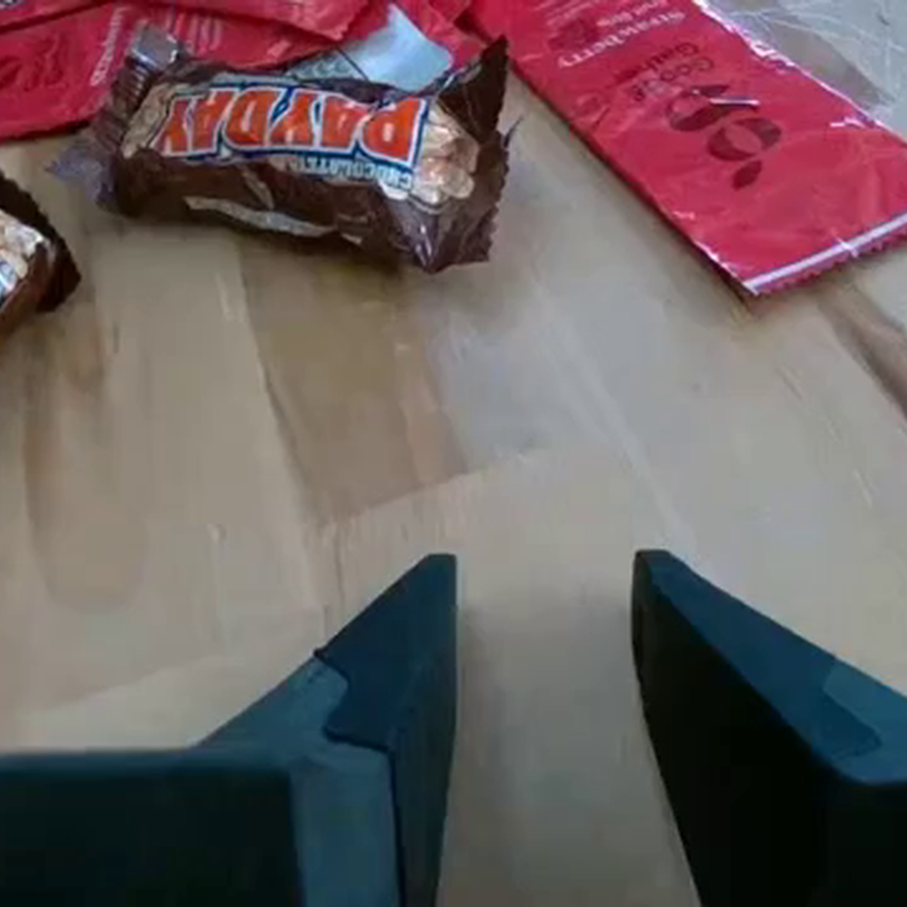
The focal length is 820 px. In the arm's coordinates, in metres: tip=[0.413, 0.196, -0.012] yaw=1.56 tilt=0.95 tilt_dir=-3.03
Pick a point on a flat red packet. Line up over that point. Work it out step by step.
Flat red packet: at (729, 127)
Going straight down, the gripper lands at: (564, 598)
Gap right in the image ~ 0.037 m
Gap up in the image ~ 0.093 m
Image right, in the arm's axes = (cos(yaw), sin(yaw)) = (cos(1.56), sin(1.56)) = (0.011, 1.000)
Image up, in the arm's axes = (-sin(yaw), cos(yaw)) = (-1.000, 0.011)
Move = gap right * image right + gap up * image up = 0.037 * (0.011, 1.000) + 0.093 * (-1.000, 0.011) = (-0.093, 0.038) m
New position = tip + move = (0.413, 0.196) + (-0.093, 0.038) = (0.320, 0.234) m
Distance to move = sqrt((-0.093)**2 + 0.038**2) = 0.100 m
Lined up before moving (within 0.02 m)? 0.100 >= 0.02, so no
